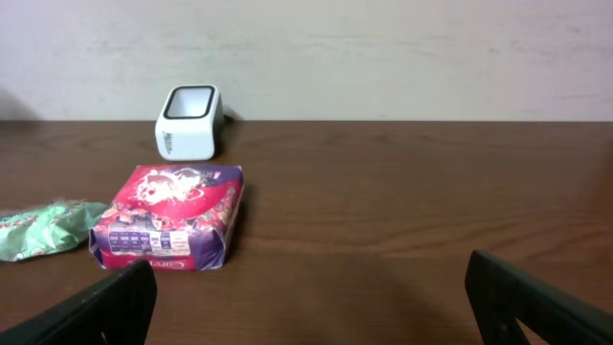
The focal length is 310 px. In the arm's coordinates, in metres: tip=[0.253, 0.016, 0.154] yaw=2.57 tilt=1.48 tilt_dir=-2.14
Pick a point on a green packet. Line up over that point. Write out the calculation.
Green packet: pixel (43, 230)
Where the gripper would land: below the picture
Offset right in the picture: about -0.262 m
Offset up in the picture: about 0.169 m
Picture right, in the arm's axes = (cos(yaw), sin(yaw)) = (cos(2.57), sin(2.57)) = (-0.841, 0.541)
Picture up, in the arm's axes = (-sin(yaw), cos(yaw)) = (-0.541, -0.841)
Move = offset right * picture right + offset up * picture up = -0.262 * (-0.841, 0.541) + 0.169 * (-0.541, -0.841) = (0.129, -0.284) m
Goal = tip + move = (0.253, 0.016) + (0.129, -0.284) = (0.382, -0.268) m
Length of the move = sqrt(0.129^2 + (-0.284)^2) = 0.312 m
Already lined up (within 0.02 m)? 0.312 >= 0.02, so no
